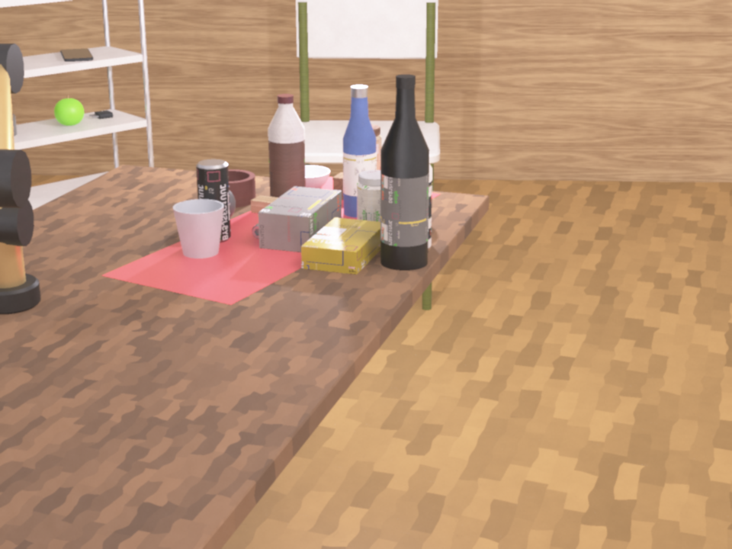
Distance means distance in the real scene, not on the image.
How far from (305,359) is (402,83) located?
48.9cm

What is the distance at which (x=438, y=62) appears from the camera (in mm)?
4656

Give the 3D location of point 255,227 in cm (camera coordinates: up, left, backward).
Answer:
(8.0, 18.8, -206.2)

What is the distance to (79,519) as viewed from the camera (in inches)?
48.17

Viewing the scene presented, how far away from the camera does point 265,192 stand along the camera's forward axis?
2338mm

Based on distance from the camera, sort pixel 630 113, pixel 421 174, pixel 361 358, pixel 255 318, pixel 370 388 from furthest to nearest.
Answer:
pixel 630 113, pixel 370 388, pixel 421 174, pixel 255 318, pixel 361 358

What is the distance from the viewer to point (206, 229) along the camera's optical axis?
195.3 cm

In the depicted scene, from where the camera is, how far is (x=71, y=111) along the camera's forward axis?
321.9cm

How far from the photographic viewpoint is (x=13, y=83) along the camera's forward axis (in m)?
1.68

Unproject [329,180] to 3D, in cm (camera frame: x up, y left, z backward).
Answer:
(18.7, 7.4, -241.7)

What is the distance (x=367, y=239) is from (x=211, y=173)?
0.934 ft

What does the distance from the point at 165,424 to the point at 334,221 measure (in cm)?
69.0

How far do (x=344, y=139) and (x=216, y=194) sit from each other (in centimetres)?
27.0

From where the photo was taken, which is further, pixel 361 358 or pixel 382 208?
pixel 382 208

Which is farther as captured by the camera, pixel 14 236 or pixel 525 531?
pixel 525 531

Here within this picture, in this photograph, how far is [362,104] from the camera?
2.13m

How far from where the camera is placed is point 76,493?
1.27 meters
